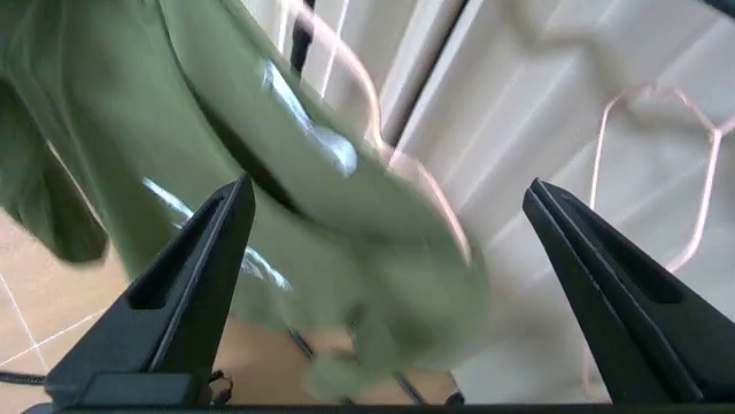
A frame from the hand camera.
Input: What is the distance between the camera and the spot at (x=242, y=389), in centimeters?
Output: It's roughly 99.1 cm from the lens.
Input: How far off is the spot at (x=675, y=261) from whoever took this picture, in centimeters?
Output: Approximately 57.0 cm.
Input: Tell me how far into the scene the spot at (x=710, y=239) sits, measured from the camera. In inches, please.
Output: Around 20.6 in.
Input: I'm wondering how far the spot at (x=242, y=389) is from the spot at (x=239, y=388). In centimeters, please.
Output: approx 1.1 cm
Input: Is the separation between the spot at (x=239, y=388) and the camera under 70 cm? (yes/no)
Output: no
